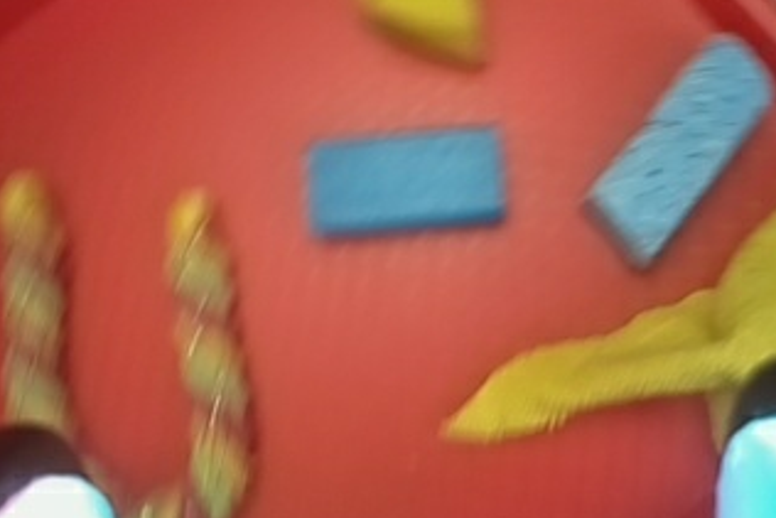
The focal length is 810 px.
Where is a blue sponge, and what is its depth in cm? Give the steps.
Pixel: (679, 150)
Endpoints: (614, 236), (755, 56)
Span in pixels = sqrt((755 - 614)**2 + (236 - 56)**2) = 229 px
Physical span ~ 7.7 cm
Depth = focal length * physical span / span in pixels = 810 * 7.7 / 229 = 27.2 cm
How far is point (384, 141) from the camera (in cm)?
27.7
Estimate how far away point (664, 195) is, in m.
0.261
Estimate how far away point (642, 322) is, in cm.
26.3
